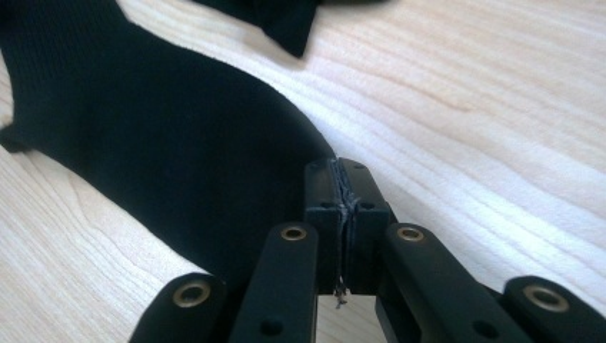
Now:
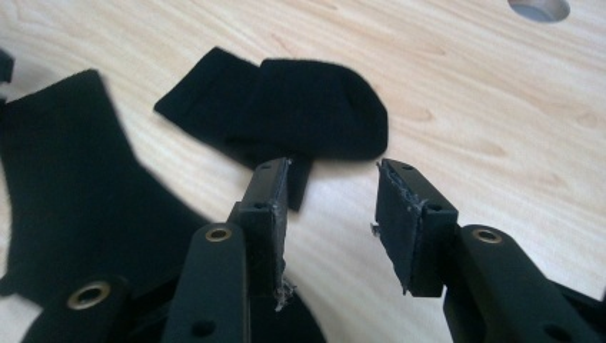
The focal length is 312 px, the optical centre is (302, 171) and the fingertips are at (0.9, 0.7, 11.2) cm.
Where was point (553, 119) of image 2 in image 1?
out of view
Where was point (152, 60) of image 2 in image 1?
out of view
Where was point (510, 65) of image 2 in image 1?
out of view
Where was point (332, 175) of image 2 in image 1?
[340, 19]
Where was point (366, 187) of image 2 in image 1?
[380, 29]
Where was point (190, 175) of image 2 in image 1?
[187, 34]
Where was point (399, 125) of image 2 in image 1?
out of view
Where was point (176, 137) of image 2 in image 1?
[170, 1]
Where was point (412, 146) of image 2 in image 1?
out of view
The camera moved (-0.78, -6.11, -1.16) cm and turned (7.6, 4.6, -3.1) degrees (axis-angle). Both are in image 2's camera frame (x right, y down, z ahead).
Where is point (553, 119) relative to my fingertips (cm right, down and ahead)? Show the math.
Same point in image 1: out of view, so can't triangulate
Depth ≈ 21.1 cm
Right of the camera ≈ 17.2 cm
Down from the camera ≈ -3.5 cm
Offset = (right, down, depth) − fingertips = (17.2, -3.5, 21.1) − (0.9, 0.7, 11.2) = (16.3, -4.2, 9.9) cm
Is that point where the fingertips would close? no
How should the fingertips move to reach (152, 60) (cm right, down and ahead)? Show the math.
Same point in image 1: out of view, so can't triangulate
Depth ≈ 23.8 cm
Right of the camera ≈ -11.6 cm
Down from the camera ≈ -8.5 cm
Offset = (right, down, depth) − fingertips = (-11.6, -8.5, 23.8) − (0.9, 0.7, 11.2) = (-12.5, -9.2, 12.6) cm
Is that point where the fingertips would close? no
